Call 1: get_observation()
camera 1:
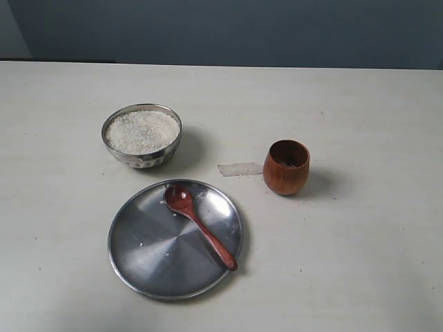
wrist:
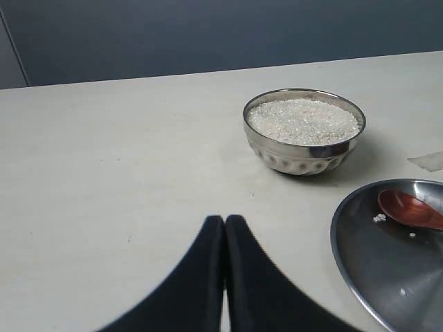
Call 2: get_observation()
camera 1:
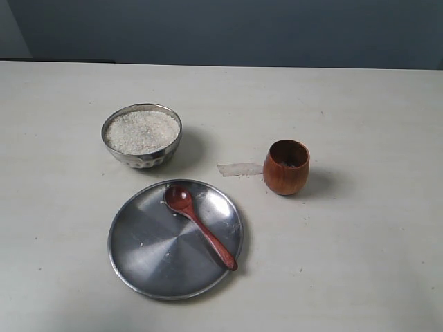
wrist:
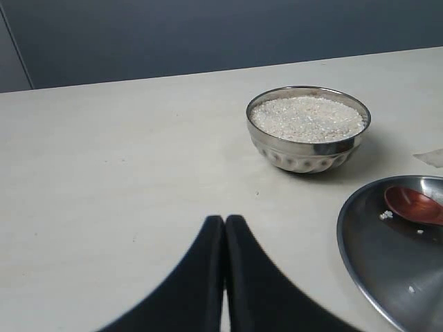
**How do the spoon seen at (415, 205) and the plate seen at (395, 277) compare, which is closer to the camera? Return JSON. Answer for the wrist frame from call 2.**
{"result": "plate"}

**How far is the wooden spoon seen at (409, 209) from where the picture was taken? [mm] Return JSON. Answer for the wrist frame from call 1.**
{"result_mm": 343}

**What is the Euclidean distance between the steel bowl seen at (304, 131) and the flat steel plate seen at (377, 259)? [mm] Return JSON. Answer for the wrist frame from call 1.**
{"result_mm": 144}

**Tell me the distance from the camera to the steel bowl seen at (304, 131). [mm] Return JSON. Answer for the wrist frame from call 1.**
{"result_mm": 373}

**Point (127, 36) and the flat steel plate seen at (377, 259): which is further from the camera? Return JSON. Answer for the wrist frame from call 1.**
{"result": "point (127, 36)"}

